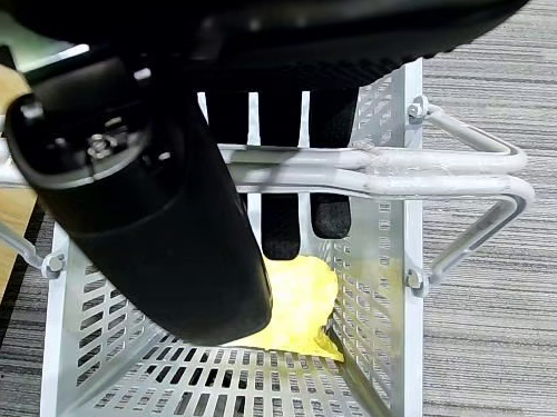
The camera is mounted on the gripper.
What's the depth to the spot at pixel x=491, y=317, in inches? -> 23.4 in.
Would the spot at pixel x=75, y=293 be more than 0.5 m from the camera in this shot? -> No.
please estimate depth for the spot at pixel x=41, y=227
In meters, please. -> 0.607 m.
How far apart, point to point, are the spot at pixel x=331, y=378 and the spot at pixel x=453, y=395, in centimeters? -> 34.2 cm.
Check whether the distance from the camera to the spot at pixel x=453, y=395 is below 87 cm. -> Yes.
